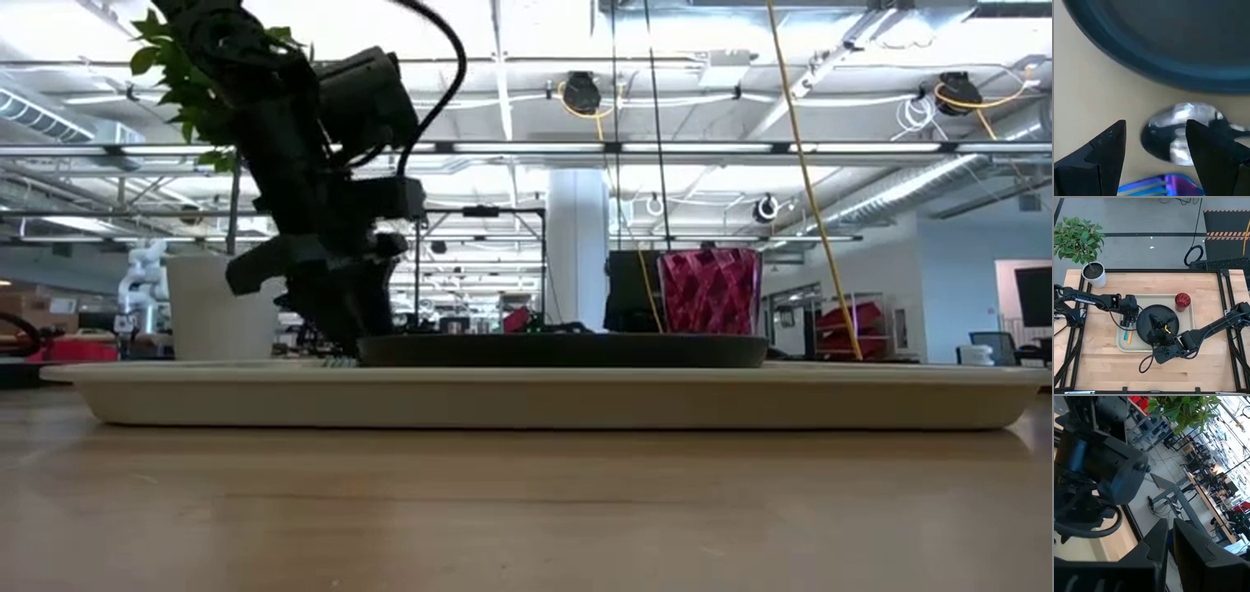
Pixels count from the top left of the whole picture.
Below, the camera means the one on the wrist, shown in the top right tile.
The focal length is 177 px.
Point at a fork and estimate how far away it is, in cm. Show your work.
Location: (1164, 184)
Edge pixels: (1126, 184), (1196, 184)
Apparent size = 1196 - 1126 = 70 px
Real size ~ 5.4 cm
Depth = focal length * real size / apparent size = 177 * 5.4 / 70 = 13.7 cm
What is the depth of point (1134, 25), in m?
0.134
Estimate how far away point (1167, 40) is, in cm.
13.0
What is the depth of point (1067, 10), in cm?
12.3
